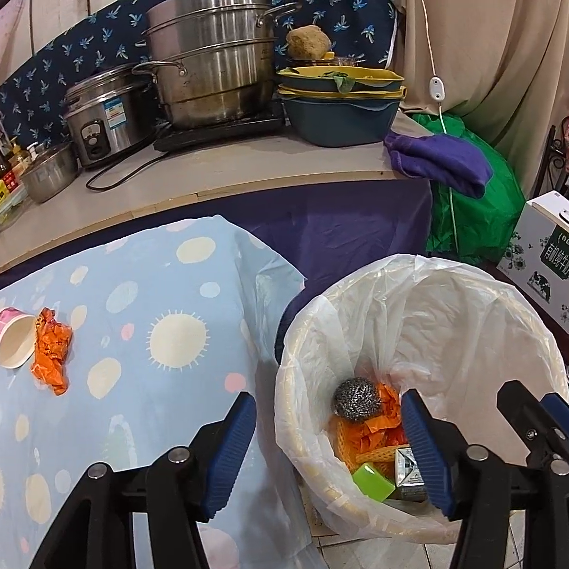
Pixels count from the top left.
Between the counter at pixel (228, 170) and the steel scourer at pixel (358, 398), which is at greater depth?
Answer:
the counter
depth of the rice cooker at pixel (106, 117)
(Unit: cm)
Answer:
44.3 cm
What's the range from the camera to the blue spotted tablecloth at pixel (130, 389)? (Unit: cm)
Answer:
22.8 cm
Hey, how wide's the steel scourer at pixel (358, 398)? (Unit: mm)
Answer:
62 mm
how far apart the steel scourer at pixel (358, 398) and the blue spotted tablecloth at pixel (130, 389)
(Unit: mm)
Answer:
254 mm
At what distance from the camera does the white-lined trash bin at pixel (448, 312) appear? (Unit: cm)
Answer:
31.0 cm
